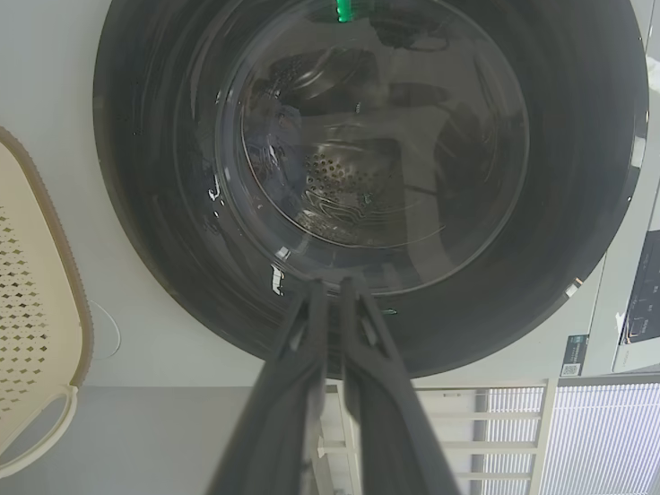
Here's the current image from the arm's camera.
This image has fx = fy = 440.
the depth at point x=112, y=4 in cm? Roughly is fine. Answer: 32 centimeters
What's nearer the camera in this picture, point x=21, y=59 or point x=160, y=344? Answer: point x=21, y=59
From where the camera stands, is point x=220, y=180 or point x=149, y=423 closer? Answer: point x=220, y=180
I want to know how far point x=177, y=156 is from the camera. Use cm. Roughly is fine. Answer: 39 centimeters
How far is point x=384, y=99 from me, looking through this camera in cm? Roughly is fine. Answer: 39 centimeters
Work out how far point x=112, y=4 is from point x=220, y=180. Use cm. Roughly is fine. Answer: 17 centimeters
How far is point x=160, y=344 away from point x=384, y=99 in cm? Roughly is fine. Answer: 39 centimeters
